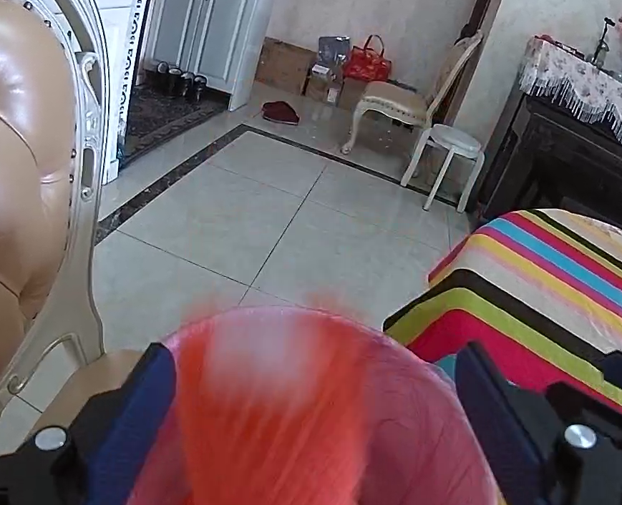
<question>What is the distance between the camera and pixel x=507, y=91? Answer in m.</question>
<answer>2.503 metres</answer>
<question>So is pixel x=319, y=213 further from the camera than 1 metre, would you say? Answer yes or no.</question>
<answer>yes</answer>
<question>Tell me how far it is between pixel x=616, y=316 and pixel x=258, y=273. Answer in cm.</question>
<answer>130.3 centimetres</answer>
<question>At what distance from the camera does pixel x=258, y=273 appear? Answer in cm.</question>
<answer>167.4 centimetres</answer>
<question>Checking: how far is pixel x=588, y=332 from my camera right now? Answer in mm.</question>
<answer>495 millimetres</answer>
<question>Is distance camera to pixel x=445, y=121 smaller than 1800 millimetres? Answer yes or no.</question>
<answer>no</answer>
